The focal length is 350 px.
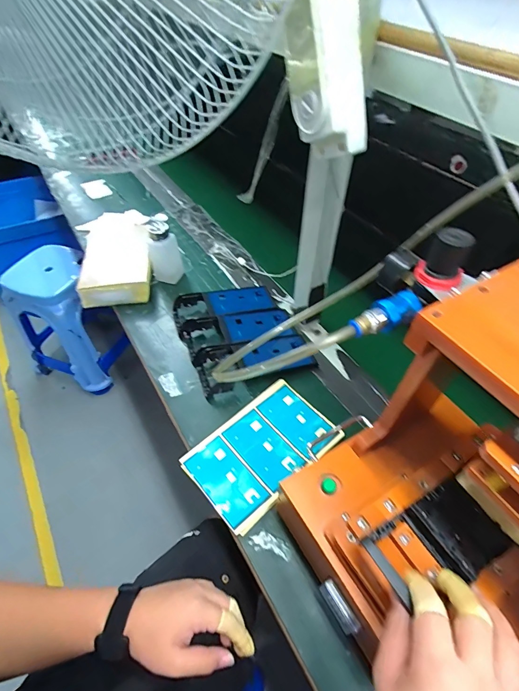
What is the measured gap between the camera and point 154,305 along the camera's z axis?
2.597ft

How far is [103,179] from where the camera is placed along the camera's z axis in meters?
1.158

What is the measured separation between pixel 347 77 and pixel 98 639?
63.7 centimetres

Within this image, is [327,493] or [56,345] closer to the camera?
[327,493]

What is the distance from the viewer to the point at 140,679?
0.387 m

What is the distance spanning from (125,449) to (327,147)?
1.629 metres

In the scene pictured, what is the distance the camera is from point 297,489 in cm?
40.7

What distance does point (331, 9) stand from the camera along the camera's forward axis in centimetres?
36.1

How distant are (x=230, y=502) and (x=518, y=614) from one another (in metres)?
0.339

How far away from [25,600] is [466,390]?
542 mm

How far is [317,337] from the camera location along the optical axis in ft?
2.353

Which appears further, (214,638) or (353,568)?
(214,638)

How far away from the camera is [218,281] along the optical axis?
86.2 centimetres

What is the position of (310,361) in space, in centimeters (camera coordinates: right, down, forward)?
(9.6, 3.2, 66.6)

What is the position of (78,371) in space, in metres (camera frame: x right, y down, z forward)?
(-0.733, 0.109, 1.413)

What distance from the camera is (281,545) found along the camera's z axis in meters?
0.477

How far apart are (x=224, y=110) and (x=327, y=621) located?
56.7 cm

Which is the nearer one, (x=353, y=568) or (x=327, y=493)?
(x=353, y=568)

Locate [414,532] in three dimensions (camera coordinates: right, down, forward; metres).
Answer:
(0.150, 0.182, 0.339)

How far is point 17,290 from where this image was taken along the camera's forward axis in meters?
1.261

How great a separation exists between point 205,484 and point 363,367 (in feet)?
1.164

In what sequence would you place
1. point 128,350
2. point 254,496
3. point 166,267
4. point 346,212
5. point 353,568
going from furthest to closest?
point 128,350 → point 166,267 → point 346,212 → point 254,496 → point 353,568

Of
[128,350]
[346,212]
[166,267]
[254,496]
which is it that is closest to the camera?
[254,496]
